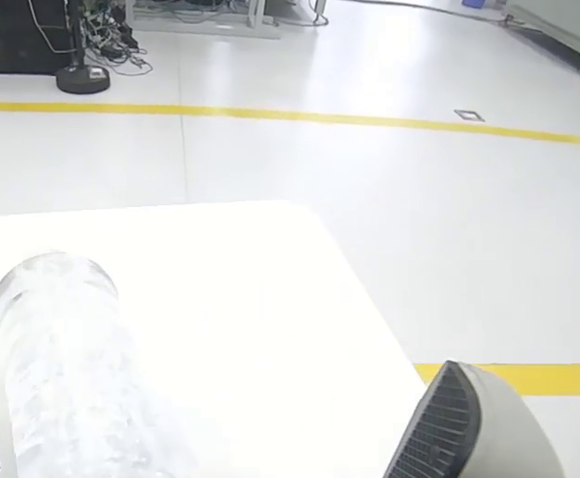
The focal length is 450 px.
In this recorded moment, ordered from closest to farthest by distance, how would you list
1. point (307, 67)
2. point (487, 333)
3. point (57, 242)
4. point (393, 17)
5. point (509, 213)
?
point (57, 242)
point (487, 333)
point (509, 213)
point (307, 67)
point (393, 17)

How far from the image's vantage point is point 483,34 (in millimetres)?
3780

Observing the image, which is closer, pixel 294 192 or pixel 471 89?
pixel 294 192

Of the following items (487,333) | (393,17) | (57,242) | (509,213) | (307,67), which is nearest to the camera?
(57,242)

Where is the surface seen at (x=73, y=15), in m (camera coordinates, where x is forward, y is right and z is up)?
(2.089, -0.978, 1.012)

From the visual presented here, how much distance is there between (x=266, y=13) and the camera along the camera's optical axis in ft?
11.317

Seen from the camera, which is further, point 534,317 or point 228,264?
point 534,317

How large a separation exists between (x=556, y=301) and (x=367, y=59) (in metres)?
1.891

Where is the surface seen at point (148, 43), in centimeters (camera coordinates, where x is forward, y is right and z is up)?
(270.1, -81.3, 109.4)

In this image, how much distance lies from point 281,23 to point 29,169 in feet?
7.392

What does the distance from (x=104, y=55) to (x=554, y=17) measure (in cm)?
322.8

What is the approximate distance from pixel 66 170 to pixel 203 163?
494 mm

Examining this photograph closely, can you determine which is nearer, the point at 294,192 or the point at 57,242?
the point at 57,242

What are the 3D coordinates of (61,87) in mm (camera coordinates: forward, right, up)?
(2057, -1045, 693)

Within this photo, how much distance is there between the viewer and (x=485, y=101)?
2.664 m

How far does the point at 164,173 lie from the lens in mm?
1614

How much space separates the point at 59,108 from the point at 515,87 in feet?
7.971

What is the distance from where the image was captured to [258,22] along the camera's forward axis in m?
3.149

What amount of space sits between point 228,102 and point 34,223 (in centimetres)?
193.6

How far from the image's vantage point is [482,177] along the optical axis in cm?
198.3

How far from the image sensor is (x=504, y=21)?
4.260 metres

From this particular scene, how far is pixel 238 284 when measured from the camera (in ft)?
1.041

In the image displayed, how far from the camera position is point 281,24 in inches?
128.97
